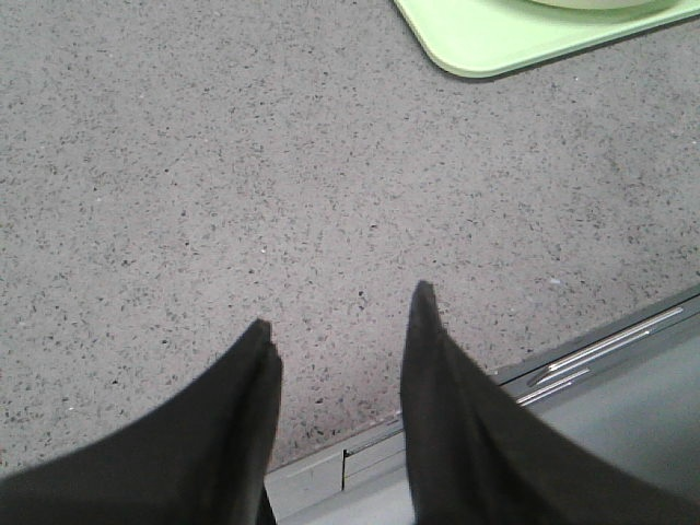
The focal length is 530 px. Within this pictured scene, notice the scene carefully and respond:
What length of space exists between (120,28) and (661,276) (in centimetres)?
37.6

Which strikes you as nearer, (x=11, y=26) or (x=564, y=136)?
(x=564, y=136)

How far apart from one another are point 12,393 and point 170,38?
0.243m

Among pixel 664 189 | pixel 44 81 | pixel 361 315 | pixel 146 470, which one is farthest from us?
pixel 44 81

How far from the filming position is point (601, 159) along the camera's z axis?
0.326 metres

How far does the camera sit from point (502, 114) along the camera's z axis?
1.122 ft

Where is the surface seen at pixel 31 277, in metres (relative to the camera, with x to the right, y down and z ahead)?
(-0.169, 0.021, 0.286)

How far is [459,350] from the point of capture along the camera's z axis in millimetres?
102

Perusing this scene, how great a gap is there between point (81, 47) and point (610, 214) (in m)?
0.356

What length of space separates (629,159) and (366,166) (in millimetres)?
158

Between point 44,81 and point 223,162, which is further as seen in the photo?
point 44,81

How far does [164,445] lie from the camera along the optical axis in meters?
0.071

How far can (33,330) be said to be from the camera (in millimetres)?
272

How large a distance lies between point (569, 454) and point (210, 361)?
21.9 cm

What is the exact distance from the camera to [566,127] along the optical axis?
33.7 centimetres

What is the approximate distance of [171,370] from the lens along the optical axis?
263 millimetres

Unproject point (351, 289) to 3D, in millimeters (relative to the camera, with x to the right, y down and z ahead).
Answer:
(0, 27, 284)

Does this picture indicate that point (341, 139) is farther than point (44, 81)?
No

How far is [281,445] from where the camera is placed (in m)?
0.246

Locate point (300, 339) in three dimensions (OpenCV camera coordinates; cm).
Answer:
(-2.6, 5.1, 27.0)

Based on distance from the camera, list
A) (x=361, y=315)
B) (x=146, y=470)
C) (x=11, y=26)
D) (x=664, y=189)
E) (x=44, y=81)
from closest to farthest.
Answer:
(x=146, y=470)
(x=361, y=315)
(x=664, y=189)
(x=44, y=81)
(x=11, y=26)

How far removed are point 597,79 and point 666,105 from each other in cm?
4.5

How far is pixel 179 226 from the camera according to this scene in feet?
0.989
